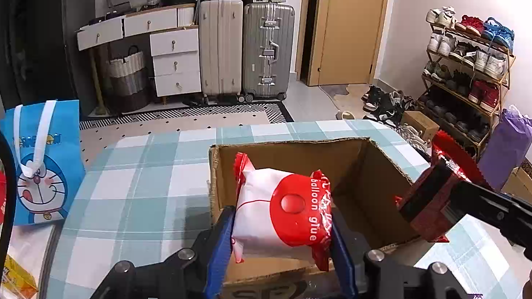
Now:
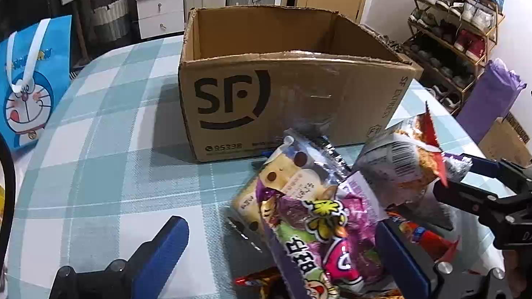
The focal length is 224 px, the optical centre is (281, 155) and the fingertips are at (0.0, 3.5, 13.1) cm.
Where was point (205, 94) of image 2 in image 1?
[243, 296]
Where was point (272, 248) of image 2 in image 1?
out of view
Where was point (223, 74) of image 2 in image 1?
[261, 288]
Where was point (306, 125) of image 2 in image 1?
[335, 294]
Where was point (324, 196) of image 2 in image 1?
out of view
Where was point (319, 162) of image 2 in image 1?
out of view
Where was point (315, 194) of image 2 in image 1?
out of view
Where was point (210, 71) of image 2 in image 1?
[248, 286]
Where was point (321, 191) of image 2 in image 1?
out of view
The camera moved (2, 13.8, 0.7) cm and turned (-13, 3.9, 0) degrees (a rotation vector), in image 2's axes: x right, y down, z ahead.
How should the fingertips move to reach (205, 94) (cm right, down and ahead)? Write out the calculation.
Same point in image 1: (243, 296)
Lens distortion: too large to triangulate
Estimated depth ≈ 18.0 cm
Right of the camera ≈ -6.5 cm
Down from the camera ≈ -5.2 cm
From the fingertips = (right, down, depth) − fingertips = (-6.5, -5.2, 18.0) − (0.0, 3.5, 13.1) = (-6.5, -8.7, 4.9) cm
Is that point where the fingertips would close? no
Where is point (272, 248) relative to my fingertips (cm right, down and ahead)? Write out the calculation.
Same point in image 1: out of view, so can't triangulate
Estimated depth ≈ 13.1 cm
Right of the camera ≈ -0.6 cm
Down from the camera ≈ 5.8 cm
From the fingertips = (right, down, depth) − fingertips = (-0.6, 5.8, 13.1) − (0.0, 3.5, 13.1) = (-0.6, 2.3, 0.0) cm
Is that point where the fingertips would close? no
